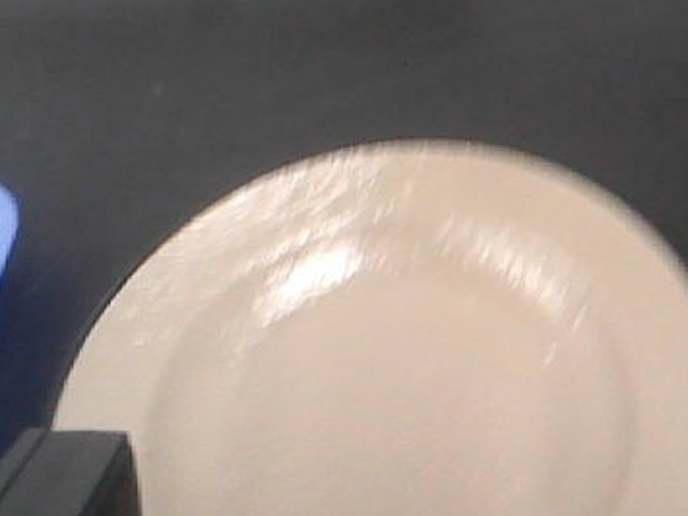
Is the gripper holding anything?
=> Nothing visible in its grip
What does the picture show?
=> A shiny, round, cream-coloured plate lies on a dark surface, with a bit of something blue at the left edge and a dark blocky part in the lower-left corner.
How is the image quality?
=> The image is somewhat blurry and grainy, with bright glare reflecting off the shiny surface.
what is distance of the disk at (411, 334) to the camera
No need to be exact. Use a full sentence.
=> Seen from the camera, the disk at (411, 334) lies at a depth of 36 centimetres.
